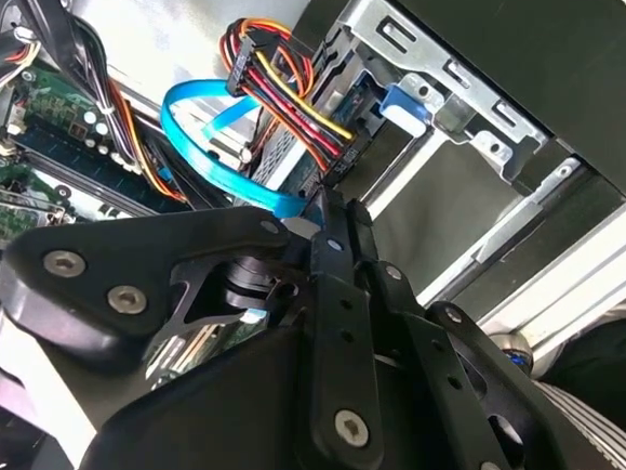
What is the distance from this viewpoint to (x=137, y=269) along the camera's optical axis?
0.254 feet

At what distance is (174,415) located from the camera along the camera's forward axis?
0.06 metres

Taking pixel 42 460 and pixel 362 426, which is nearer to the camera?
pixel 362 426

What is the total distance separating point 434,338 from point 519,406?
0.03m

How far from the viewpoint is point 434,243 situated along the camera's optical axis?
0.23m

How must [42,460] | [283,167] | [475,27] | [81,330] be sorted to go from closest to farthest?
[81,330]
[475,27]
[283,167]
[42,460]

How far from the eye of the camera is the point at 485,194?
0.653ft

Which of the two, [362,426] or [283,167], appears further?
[283,167]

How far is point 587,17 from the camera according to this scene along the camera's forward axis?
120 millimetres

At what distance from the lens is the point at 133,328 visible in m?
0.07

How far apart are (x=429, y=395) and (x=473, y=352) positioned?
3.3cm

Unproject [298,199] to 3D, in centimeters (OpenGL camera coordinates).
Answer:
(-0.5, 1.3, -15.8)

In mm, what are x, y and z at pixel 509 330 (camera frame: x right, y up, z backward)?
(205, -100, -447)

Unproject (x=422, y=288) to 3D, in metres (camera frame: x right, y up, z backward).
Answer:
(0.048, -0.024, -0.189)

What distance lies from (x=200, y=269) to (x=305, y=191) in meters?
0.09

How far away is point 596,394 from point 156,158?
2.506 feet

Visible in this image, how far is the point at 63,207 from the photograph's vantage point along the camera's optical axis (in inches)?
12.78

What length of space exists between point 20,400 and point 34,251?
0.083 ft

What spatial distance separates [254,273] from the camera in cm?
10.6

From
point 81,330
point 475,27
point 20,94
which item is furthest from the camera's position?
point 20,94

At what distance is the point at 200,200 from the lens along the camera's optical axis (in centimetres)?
25.8

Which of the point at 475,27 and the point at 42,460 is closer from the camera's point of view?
the point at 475,27

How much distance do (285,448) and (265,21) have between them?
154 millimetres
